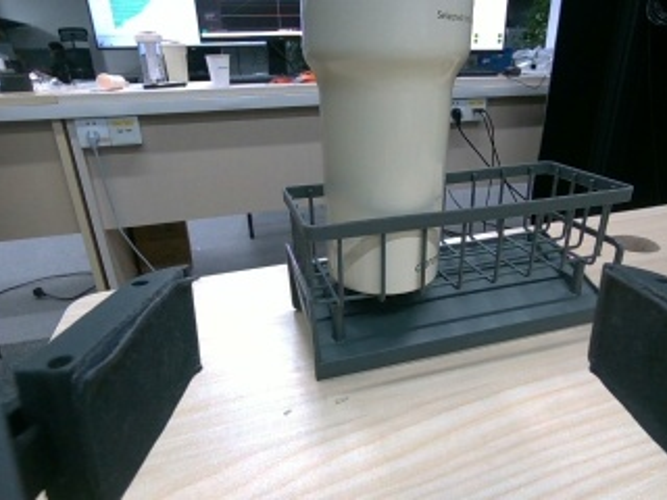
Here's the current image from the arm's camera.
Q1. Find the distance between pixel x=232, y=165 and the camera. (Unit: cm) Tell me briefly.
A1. The depth of pixel x=232, y=165 is 151.6 centimeters.

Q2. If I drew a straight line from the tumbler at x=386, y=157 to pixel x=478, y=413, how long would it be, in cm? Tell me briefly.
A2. From the tumbler at x=386, y=157 to pixel x=478, y=413 it is 15.6 centimeters.

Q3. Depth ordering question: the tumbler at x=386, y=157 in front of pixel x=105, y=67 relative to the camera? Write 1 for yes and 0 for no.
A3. 1

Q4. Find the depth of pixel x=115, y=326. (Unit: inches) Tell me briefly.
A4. The depth of pixel x=115, y=326 is 2.8 inches.

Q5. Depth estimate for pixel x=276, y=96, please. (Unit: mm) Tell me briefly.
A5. Along the camera's viewing axis, pixel x=276, y=96 is 1431 millimeters out.

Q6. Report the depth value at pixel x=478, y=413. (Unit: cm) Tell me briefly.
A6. The depth of pixel x=478, y=413 is 25.5 centimeters.

